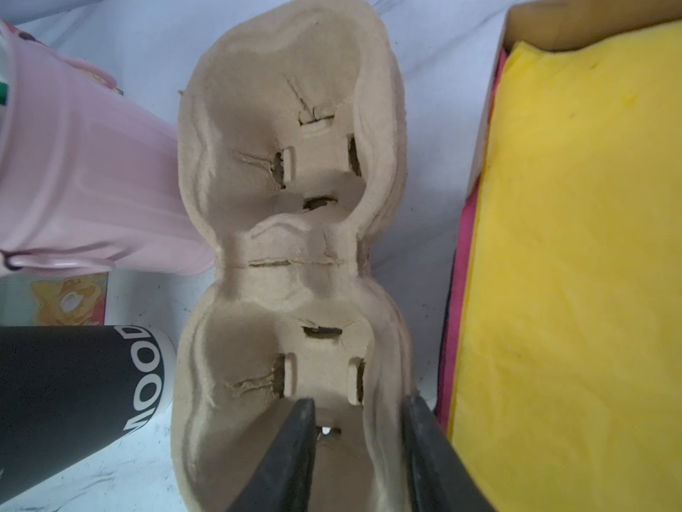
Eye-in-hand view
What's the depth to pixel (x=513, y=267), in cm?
9.6

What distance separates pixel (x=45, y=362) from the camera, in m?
0.147

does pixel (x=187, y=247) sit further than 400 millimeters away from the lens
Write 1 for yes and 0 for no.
0

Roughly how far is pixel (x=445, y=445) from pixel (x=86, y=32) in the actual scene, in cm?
45.4

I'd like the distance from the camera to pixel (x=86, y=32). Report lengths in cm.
30.6

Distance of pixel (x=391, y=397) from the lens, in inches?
3.7

